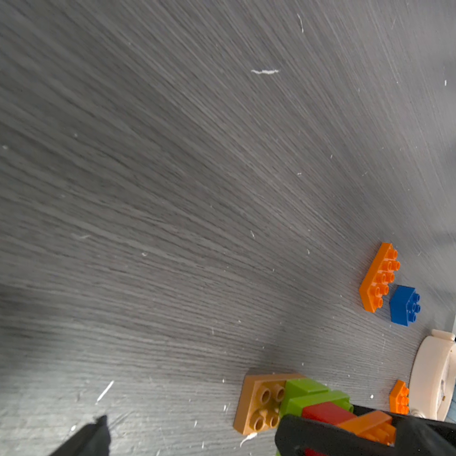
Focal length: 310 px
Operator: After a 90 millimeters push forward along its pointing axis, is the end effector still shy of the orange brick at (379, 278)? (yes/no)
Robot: Yes
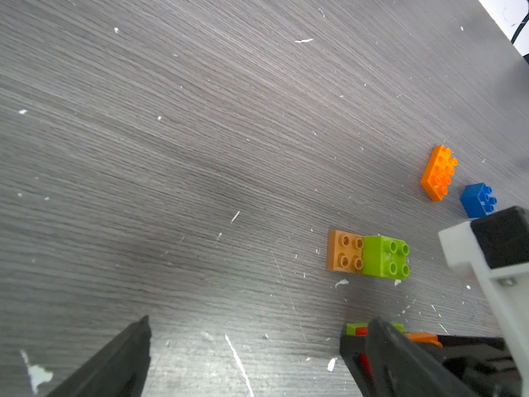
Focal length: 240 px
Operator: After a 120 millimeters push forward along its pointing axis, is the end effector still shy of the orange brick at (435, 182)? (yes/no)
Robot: Yes
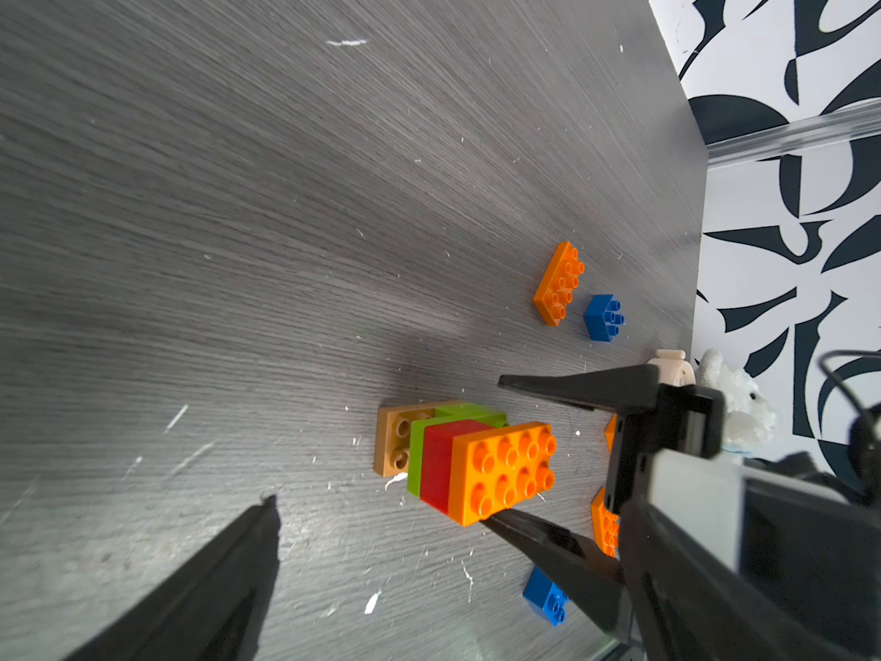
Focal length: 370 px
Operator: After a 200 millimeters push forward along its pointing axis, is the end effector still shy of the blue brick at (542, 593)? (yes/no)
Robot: No
